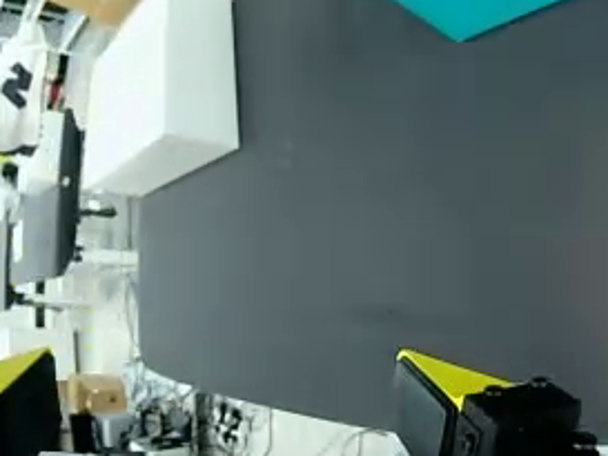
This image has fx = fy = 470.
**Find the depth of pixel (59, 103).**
4.45 m.

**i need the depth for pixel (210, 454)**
2.01 m.

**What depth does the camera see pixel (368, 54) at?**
0.56 m.

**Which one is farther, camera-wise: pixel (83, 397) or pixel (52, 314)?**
Pixel (52, 314).

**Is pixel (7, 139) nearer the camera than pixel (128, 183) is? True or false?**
True.

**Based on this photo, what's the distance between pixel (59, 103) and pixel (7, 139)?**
4.40 m.

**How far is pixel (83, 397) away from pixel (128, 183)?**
2.33 m.

